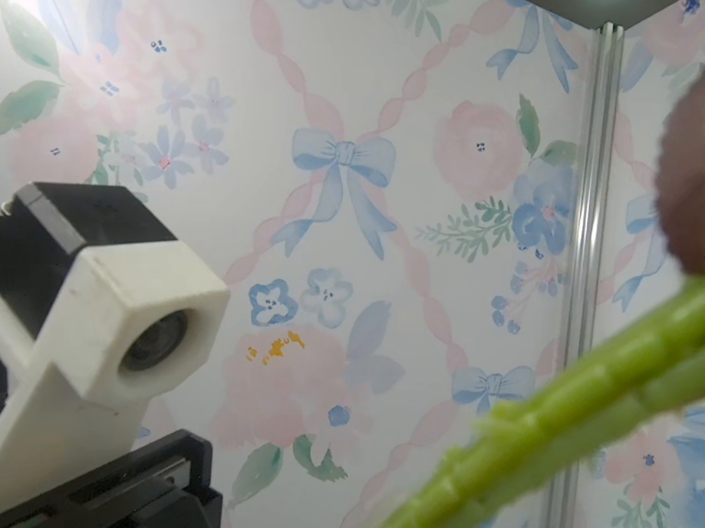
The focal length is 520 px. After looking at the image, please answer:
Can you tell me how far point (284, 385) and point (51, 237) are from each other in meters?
0.574

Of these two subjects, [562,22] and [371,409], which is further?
[562,22]

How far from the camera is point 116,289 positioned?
4.24 inches

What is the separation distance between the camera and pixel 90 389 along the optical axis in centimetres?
11.2

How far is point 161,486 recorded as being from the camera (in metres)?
0.157

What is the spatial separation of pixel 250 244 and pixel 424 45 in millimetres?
365

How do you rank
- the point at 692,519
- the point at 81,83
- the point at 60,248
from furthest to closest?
1. the point at 81,83
2. the point at 692,519
3. the point at 60,248

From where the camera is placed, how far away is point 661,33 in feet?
2.421

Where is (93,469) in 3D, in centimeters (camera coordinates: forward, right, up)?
(15.7, -7.8, -5.8)

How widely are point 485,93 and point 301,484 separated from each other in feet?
1.913

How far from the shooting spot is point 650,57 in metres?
0.750

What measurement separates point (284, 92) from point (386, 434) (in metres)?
0.452

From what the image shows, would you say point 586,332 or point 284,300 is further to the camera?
point 586,332

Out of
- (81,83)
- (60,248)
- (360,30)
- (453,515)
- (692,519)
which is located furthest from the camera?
(360,30)

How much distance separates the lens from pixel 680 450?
598mm

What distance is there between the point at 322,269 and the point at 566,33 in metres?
0.534

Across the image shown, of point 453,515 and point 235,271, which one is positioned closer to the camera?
point 453,515

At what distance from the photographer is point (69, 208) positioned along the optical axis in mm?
121

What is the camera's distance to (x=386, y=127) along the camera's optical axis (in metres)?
0.723

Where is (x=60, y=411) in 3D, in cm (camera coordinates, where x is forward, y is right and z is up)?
(12.9, -7.1, -3.4)

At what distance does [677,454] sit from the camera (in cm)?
60.0

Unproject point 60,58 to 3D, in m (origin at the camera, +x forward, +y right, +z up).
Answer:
(0.641, -0.347, 0.228)

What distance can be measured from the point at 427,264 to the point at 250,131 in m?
0.292
